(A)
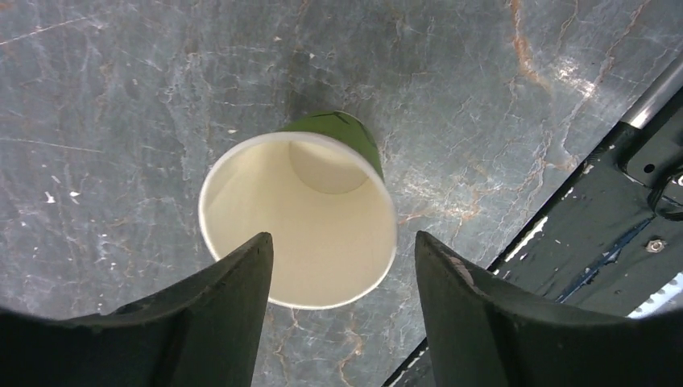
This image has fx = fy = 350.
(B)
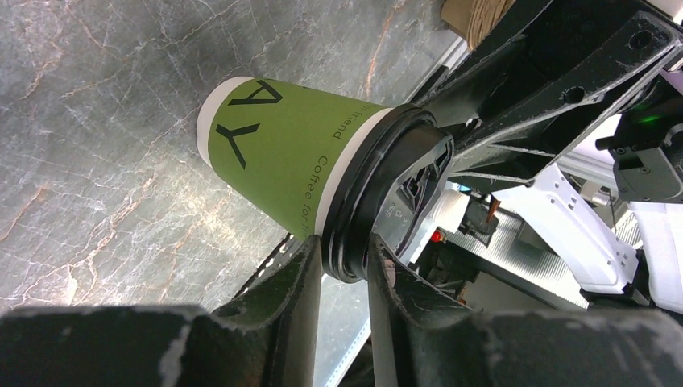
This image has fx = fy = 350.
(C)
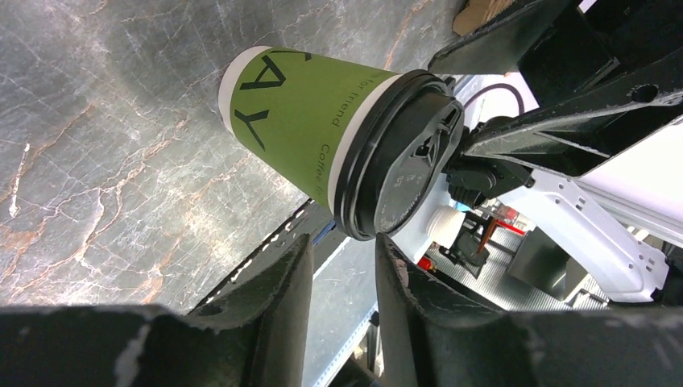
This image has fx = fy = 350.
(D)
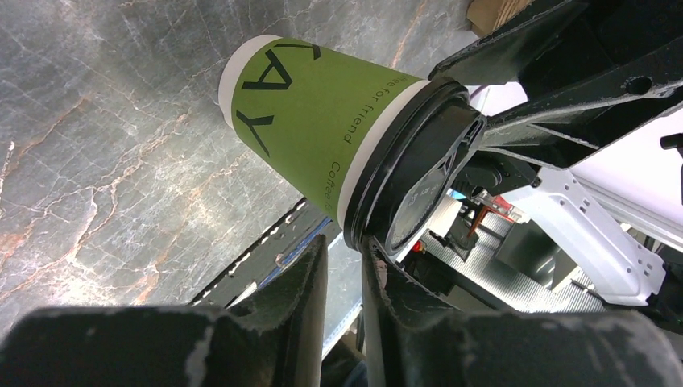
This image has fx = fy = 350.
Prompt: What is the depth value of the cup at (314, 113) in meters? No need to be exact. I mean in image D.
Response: 0.15 m

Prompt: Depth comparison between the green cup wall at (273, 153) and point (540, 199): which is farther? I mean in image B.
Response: Point (540, 199)

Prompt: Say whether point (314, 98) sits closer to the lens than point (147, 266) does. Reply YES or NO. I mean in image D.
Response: YES

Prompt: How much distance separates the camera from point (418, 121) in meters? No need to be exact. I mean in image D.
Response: 0.13 m

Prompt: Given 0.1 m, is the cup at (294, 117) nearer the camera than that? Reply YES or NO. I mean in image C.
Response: NO

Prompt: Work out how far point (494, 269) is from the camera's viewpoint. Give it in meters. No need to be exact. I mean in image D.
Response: 4.09 m

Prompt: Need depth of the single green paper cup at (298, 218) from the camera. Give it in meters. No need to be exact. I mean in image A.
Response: 0.22 m

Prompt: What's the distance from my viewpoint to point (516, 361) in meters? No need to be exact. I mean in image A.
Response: 0.06 m

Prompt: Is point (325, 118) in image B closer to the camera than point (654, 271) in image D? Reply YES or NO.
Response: YES

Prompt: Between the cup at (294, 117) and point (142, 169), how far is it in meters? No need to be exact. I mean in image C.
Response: 0.09 m

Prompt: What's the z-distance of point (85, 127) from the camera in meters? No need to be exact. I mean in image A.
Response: 0.26 m

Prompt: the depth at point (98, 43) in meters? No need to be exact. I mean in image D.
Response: 0.13 m

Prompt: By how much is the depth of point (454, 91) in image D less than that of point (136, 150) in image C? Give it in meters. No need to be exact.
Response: 0.04 m

